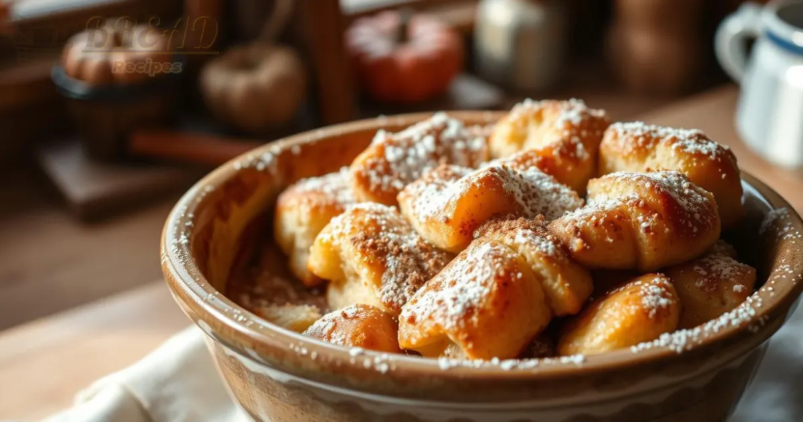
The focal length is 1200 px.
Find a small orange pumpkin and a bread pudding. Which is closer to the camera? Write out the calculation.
Small orange pumpkin: pixel (404, 55), depth ≈ 89.1 cm
Bread pudding: pixel (511, 240), depth ≈ 37.8 cm
Depths: 37.8 < 89.1
Closer to the camera: bread pudding
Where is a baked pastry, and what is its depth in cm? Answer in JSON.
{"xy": [478, 201], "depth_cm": 39.3}
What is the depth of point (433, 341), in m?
0.37
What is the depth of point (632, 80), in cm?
102.2
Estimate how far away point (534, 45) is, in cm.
98.6
